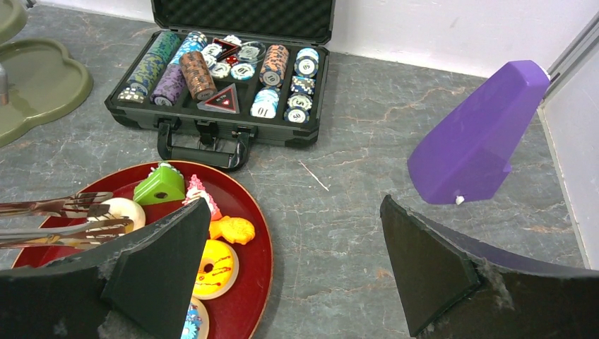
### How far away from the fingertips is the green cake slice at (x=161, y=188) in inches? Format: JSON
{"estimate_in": 12.2}

